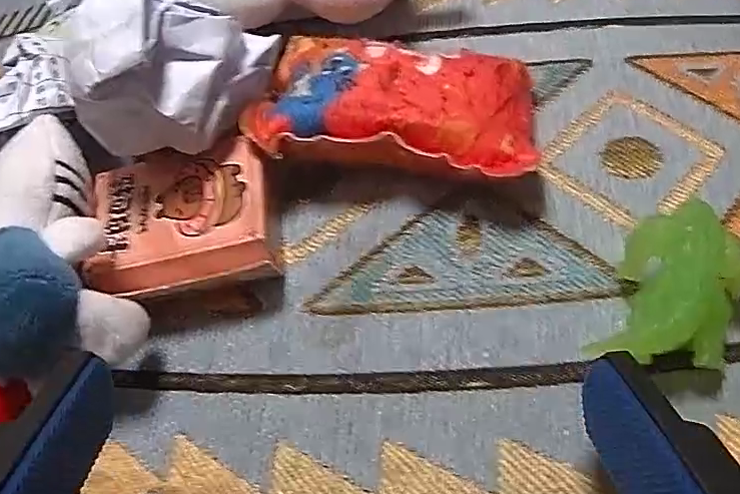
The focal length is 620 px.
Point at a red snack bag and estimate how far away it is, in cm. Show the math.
Pixel: (343, 97)
Edges: (271, 92), (531, 121)
Apparent size = sqrt((531 - 271)^2 + (121 - 92)^2) = 262 px
Actual size: about 8.1 cm
Depth = focal length * actual size / apparent size = 620 * 8.1 / 262 = 19.2 cm
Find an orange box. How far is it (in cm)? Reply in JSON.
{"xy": [187, 219], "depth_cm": 16.8}
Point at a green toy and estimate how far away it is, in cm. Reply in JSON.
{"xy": [683, 301], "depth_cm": 12.2}
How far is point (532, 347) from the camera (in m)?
0.146
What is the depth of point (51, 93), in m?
0.184
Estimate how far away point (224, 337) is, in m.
0.166
